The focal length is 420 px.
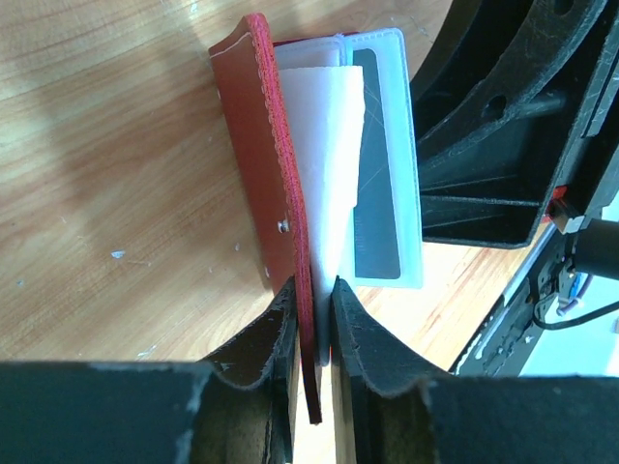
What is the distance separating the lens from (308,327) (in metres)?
0.114

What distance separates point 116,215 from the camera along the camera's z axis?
0.463 ft

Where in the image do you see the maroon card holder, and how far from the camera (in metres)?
(250, 145), 0.154 metres

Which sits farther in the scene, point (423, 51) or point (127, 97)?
point (423, 51)

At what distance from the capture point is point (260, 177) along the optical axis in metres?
0.158

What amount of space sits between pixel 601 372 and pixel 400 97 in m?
0.863

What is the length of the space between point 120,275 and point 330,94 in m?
0.094

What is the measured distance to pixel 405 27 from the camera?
0.722 feet

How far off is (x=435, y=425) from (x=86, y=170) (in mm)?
133

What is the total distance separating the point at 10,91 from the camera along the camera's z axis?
11.7cm

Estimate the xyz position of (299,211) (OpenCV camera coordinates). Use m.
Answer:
(-0.003, -0.006, 0.114)

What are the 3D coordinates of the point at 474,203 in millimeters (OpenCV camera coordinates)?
(63, -11, 159)

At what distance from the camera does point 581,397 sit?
3.2 cm

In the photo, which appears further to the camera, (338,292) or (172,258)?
(172,258)

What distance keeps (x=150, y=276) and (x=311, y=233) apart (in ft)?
0.224

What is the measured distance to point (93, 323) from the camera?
0.467 feet

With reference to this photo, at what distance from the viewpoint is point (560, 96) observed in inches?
4.75

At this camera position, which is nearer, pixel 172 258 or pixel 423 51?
pixel 172 258
